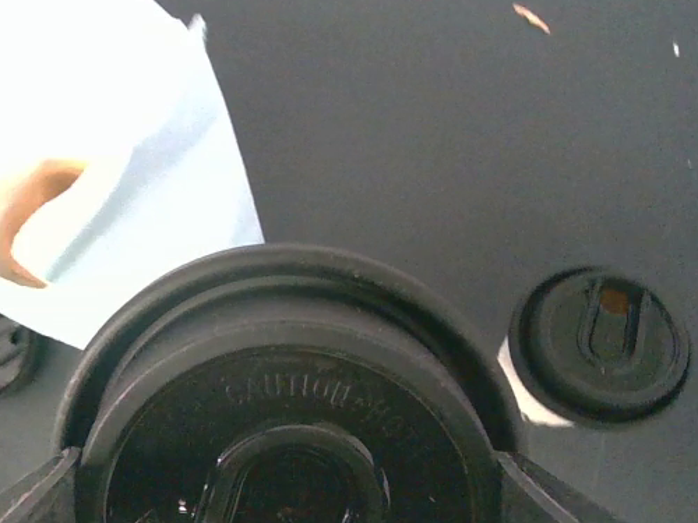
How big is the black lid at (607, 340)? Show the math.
True span ≈ 7.8 cm
Edges: (544, 404), (654, 294)
Span in the image = √((654 - 544)² + (404 - 294)²) = 156 px
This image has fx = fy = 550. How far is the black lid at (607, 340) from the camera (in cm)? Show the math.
Depth = focal length · true span / span in the image = 550 · 7.8 / 156 = 27.5 cm
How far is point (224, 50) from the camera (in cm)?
52.9
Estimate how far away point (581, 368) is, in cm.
27.3
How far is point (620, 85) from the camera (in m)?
0.455
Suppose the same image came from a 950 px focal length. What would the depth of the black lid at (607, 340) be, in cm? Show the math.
Depth = focal length · true span / span in the image = 950 · 7.8 / 156 = 47.5 cm
